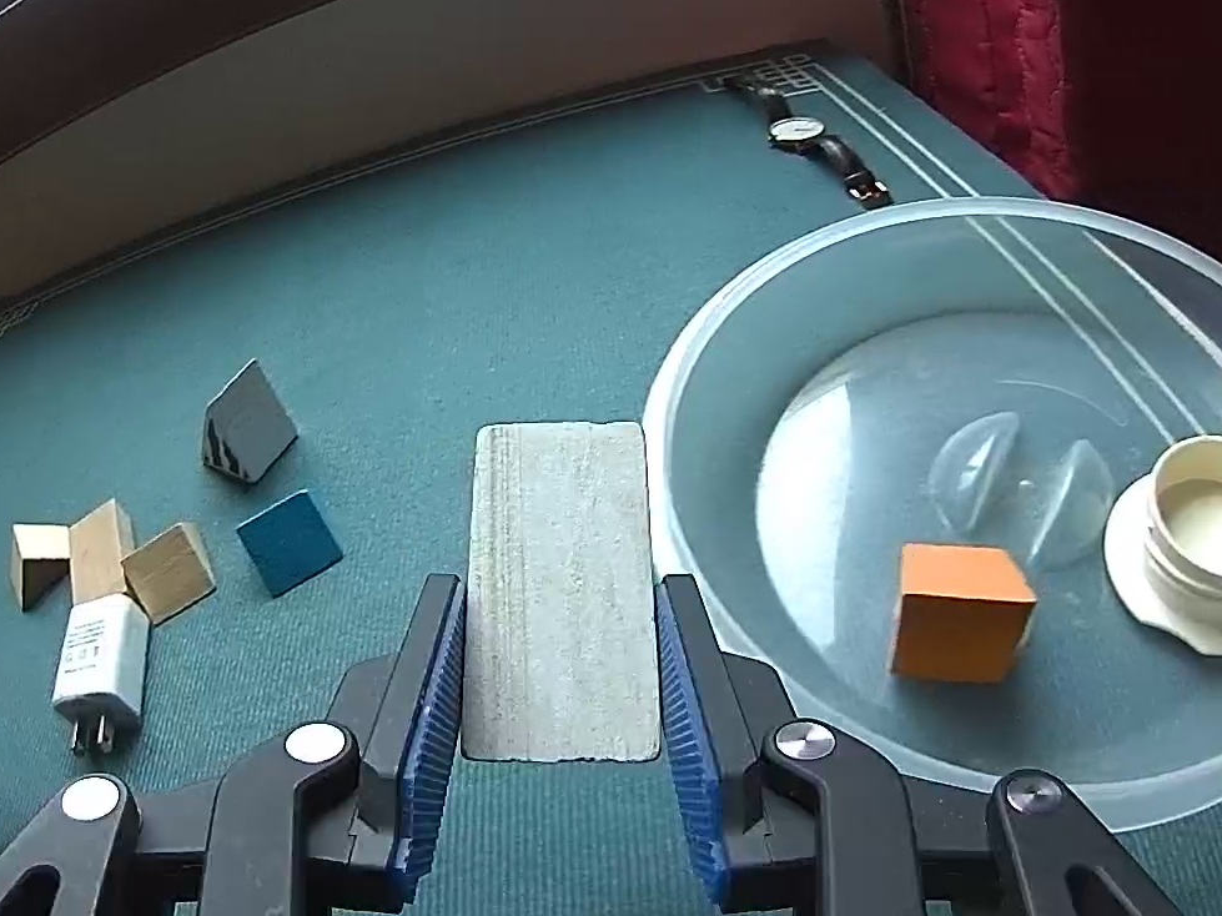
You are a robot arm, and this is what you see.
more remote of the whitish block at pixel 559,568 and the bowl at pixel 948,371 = The bowl.
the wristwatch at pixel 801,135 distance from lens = 38cm.
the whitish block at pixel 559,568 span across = 3cm.
